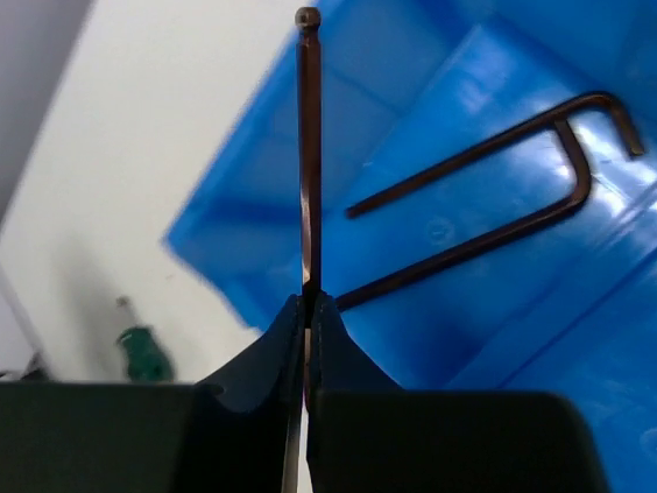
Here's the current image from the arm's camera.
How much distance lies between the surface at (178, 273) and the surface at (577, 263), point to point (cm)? Estimated: 30.1 centimeters.
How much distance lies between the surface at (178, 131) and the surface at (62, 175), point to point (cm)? Estimated: 18.3 centimeters.
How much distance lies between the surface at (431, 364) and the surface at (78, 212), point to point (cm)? Estimated: 38.6 centimeters.
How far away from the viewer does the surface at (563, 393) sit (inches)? The surface at (563, 393) sits about 9.3 inches away.
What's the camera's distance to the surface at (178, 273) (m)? The camera is 0.390 meters from the surface at (178, 273).
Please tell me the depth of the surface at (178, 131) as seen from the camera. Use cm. Its depth is about 38.7 centimeters.
